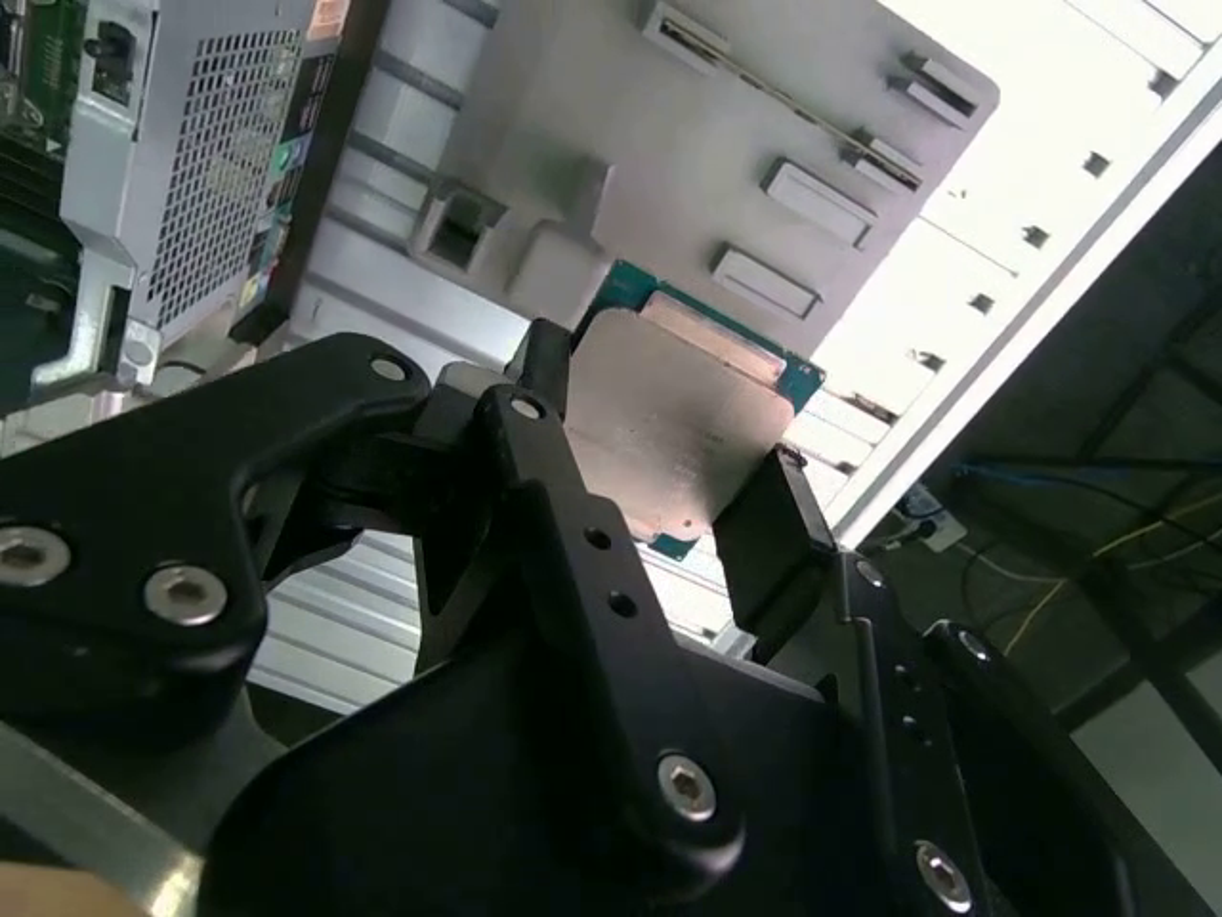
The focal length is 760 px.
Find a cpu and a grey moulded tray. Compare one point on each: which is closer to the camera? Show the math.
Cpu: at (678, 430), depth ≈ 14.3 cm
Grey moulded tray: at (631, 136), depth ≈ 35.8 cm
Depths: 14.3 < 35.8
Answer: cpu
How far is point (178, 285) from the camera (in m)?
0.285
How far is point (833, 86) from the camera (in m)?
0.343
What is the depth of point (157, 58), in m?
0.203
